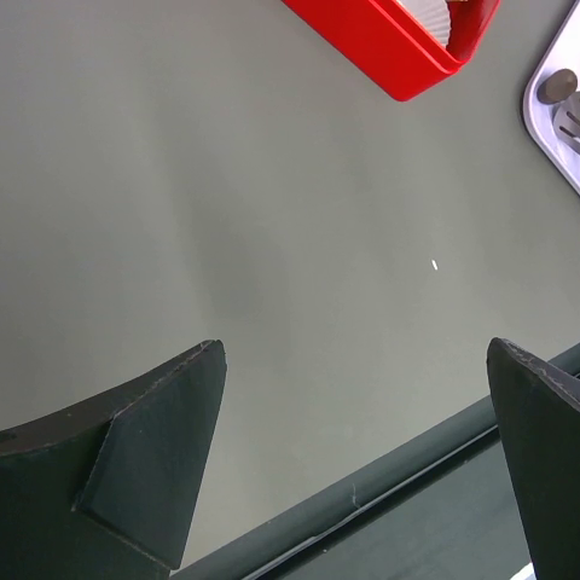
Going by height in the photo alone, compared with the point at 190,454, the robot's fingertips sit higher.
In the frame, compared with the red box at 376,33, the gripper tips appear lower.
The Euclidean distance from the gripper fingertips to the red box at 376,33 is 22.5 cm.
